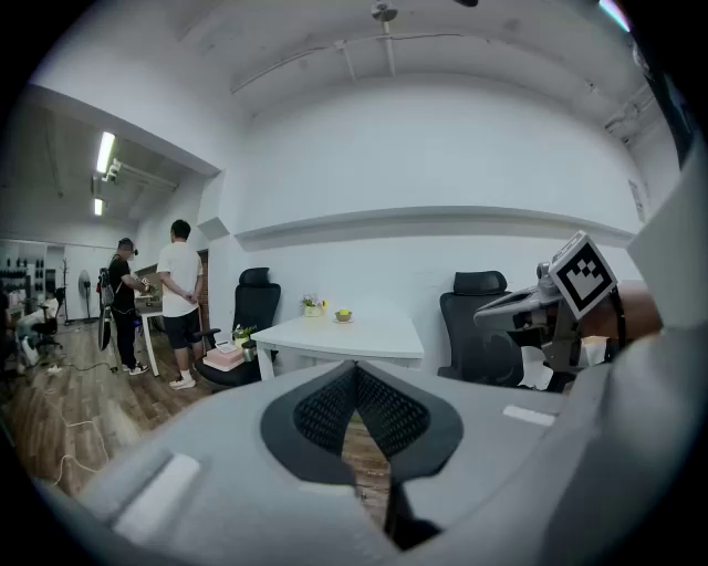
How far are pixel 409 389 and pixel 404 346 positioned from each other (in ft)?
2.013

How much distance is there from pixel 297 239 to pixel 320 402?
1.428m

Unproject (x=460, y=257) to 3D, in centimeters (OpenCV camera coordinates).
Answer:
(75.2, -16.9, 105.5)

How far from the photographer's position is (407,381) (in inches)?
3.04

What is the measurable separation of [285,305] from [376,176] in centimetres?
124.8

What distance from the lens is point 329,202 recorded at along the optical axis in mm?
1116

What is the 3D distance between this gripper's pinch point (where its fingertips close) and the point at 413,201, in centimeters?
109.5

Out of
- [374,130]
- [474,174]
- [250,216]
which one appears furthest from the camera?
[250,216]

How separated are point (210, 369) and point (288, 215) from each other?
127.1 cm

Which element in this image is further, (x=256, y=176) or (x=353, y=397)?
(x=256, y=176)

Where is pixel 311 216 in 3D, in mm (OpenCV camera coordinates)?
(-309, -473, 1149)

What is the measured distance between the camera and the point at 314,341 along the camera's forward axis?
717 mm

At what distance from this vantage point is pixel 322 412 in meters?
0.071

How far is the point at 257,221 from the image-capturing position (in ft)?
4.197

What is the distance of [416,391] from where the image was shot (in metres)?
0.067

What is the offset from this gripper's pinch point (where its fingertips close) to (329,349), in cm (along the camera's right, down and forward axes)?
(-10.9, 22.8, 53.6)

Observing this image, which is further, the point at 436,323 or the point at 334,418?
the point at 436,323

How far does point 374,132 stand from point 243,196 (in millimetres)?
1298

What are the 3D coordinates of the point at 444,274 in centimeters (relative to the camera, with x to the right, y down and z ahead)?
(63.1, -4.4, 108.5)

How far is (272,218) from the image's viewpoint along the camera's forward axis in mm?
1236

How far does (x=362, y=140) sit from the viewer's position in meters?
1.055

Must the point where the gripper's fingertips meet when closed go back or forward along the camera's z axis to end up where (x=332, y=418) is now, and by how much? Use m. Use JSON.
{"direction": "back", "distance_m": 0.033}

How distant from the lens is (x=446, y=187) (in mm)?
920

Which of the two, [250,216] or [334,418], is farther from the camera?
[250,216]

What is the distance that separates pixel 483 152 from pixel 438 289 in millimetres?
1081

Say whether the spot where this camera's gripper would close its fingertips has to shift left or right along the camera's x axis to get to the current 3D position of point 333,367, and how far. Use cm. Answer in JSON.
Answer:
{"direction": "left", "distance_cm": 2.1}

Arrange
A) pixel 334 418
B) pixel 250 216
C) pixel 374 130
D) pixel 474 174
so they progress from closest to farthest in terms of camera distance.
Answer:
pixel 334 418
pixel 474 174
pixel 374 130
pixel 250 216
